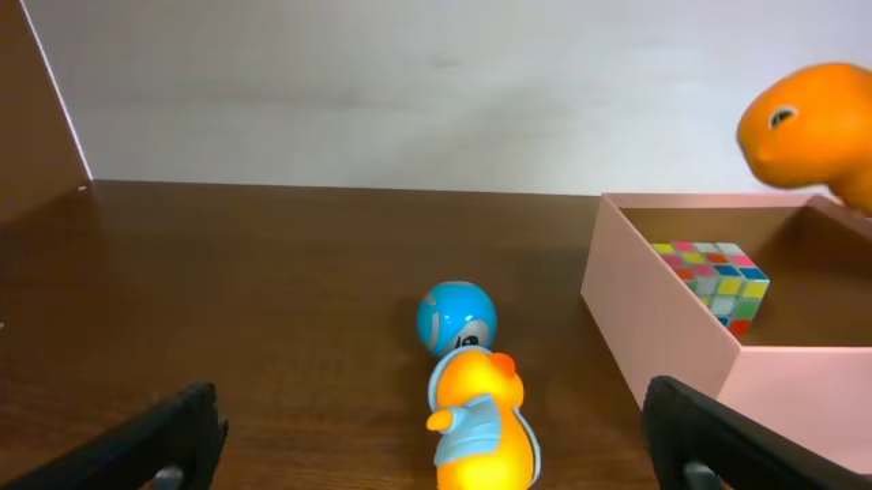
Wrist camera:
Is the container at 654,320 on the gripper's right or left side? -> right
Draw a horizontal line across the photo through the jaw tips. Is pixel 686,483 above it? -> nope
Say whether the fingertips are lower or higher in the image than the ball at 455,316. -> lower
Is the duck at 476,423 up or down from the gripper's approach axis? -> down
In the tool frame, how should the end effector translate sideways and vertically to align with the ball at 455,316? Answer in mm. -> right: 13, down: 110
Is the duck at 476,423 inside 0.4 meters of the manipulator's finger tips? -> yep
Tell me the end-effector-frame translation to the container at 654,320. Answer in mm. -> right: 141, down: 97, forward: 165
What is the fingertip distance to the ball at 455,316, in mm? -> 219
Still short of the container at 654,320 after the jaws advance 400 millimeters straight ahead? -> nope
